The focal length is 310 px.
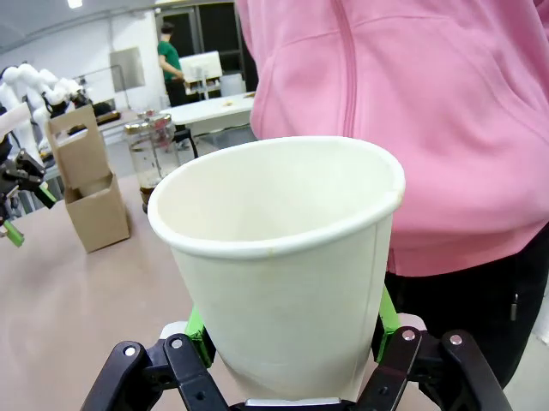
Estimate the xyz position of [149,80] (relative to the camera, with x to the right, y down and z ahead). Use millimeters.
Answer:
(-2487, -2635, 5546)

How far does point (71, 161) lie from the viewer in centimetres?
46.1

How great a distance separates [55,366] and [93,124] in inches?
15.31

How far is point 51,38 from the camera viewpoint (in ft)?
13.54

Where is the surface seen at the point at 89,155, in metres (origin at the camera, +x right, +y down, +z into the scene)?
(-0.323, -0.099, 0.477)

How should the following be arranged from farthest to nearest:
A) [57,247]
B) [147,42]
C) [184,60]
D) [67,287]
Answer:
[147,42]
[184,60]
[57,247]
[67,287]

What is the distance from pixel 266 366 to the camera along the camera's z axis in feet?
0.30

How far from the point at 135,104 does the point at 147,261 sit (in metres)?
6.18

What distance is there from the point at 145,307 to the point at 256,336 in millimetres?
305

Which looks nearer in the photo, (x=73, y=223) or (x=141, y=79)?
(x=73, y=223)

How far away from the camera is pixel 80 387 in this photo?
0.770 ft

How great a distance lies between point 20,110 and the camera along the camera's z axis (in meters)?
0.28

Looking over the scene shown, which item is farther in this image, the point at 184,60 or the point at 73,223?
the point at 184,60

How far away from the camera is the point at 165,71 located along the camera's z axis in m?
3.82

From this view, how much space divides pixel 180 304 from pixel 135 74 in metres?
6.32

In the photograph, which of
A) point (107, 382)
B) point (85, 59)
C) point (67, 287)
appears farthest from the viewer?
point (85, 59)

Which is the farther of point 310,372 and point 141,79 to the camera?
point 141,79

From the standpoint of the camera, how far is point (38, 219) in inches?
23.91

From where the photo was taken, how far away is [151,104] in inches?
226.04

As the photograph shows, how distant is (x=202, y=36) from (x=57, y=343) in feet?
22.14

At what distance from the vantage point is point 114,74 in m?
5.13

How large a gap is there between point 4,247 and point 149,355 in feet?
2.26

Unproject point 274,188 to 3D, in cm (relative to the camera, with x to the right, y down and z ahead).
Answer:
(0.0, -1.0, 13.3)
